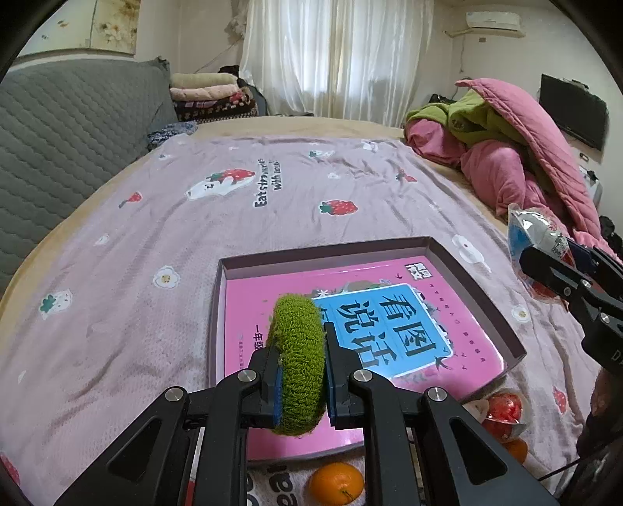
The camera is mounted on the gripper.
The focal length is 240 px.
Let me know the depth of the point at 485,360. 19.5 centimetres.
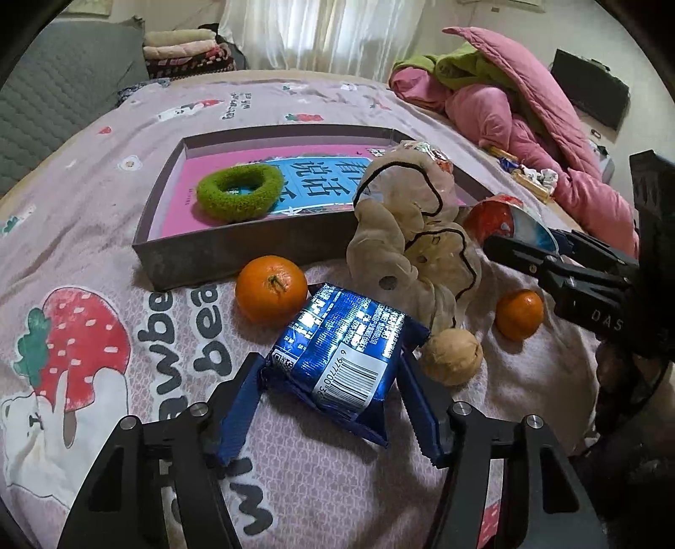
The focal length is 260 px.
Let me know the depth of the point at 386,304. 13.3 centimetres.
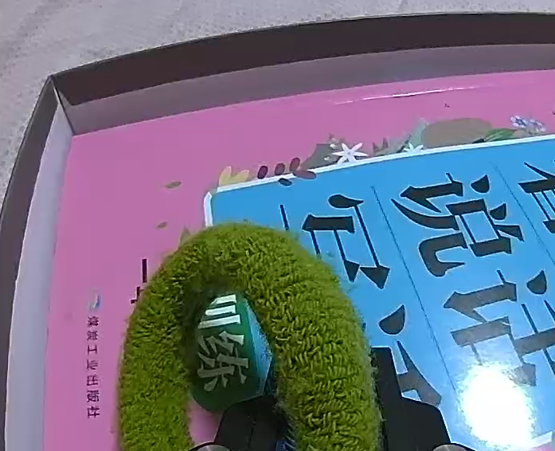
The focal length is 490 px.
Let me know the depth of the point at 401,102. 20.4 centimetres.
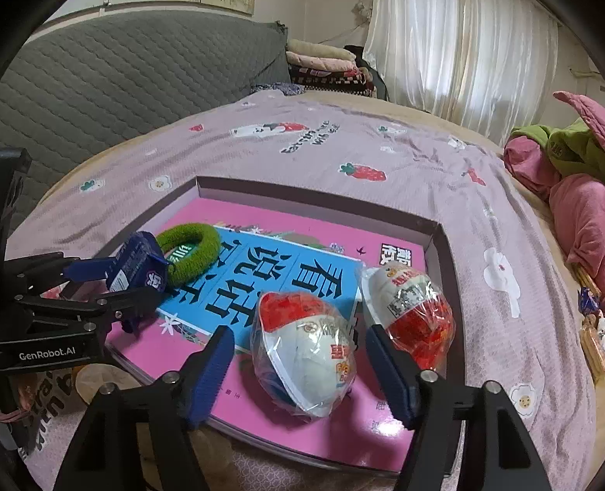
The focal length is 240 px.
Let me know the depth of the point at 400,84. 190.0 centimetres.
